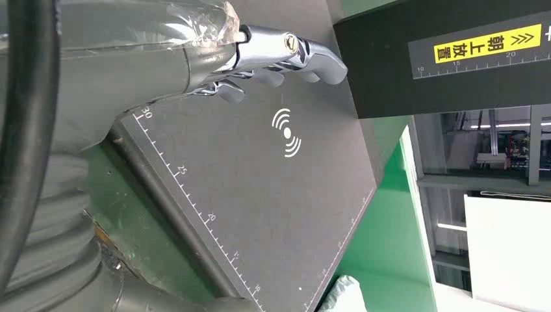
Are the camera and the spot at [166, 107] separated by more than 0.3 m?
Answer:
no
